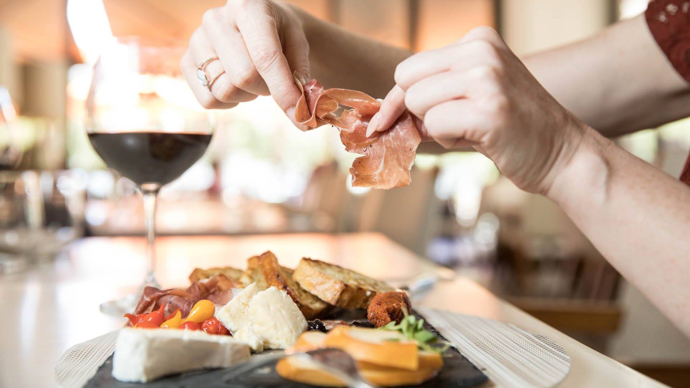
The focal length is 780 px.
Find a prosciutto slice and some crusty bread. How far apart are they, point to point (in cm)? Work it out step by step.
Prosciutto slice: at (353, 129), depth ≈ 54.8 cm
Crusty bread: at (338, 283), depth ≈ 54.0 cm
Offset across the image ≈ 10.8 cm
Depth offset = 54.8 - 54.0 = 0.8 cm
Distance = sqrt(offset across the image^2 + depth offset^2) = sqrt(10.8^2 + 0.8^2) = 10.8 cm
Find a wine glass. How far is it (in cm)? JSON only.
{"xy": [144, 128], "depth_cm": 63.8}
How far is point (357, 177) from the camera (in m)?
0.544
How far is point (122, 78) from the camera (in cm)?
63.9
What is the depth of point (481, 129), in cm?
44.1
